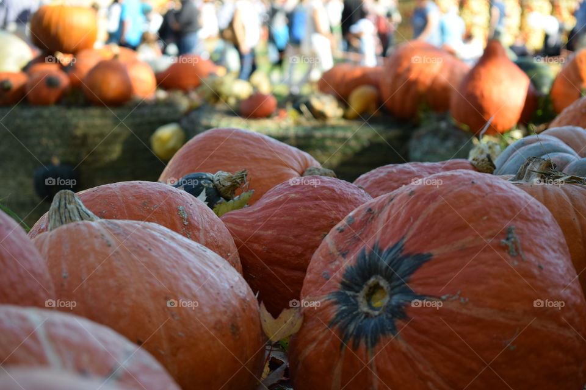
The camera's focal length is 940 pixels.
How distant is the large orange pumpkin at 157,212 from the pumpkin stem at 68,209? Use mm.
about 178 mm

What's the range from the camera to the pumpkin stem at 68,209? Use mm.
about 1196 mm

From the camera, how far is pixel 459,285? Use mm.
about 1105 mm

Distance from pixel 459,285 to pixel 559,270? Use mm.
about 124 mm

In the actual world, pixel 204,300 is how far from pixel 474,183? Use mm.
about 361 mm

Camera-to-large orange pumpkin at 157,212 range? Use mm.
about 1349 mm

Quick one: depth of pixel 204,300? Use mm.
about 1132 mm

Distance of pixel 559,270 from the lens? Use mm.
about 1123 mm

